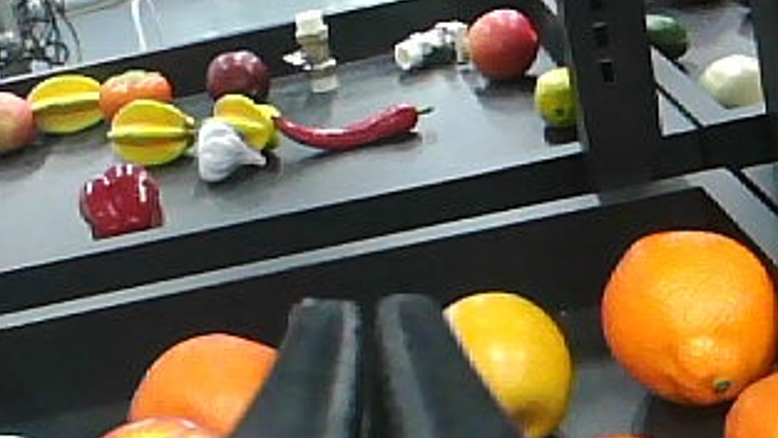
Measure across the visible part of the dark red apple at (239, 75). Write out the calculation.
Actual size: about 7.3 cm
Endpoints: (207, 75), (269, 75)
Size in the image = 269 - 207 = 62 px
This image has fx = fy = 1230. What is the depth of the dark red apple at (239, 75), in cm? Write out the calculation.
Distance from the camera = focal length * actual size / size in the image = 1230 * 7.3 / 62 = 144.8 cm
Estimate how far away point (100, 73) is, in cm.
159.3
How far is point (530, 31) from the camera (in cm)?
133.7
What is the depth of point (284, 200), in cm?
114.1
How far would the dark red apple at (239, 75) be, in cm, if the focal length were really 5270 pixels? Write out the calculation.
Distance from the camera = focal length * actual size / size in the image = 5270 * 7.3 / 62 = 620.5 cm
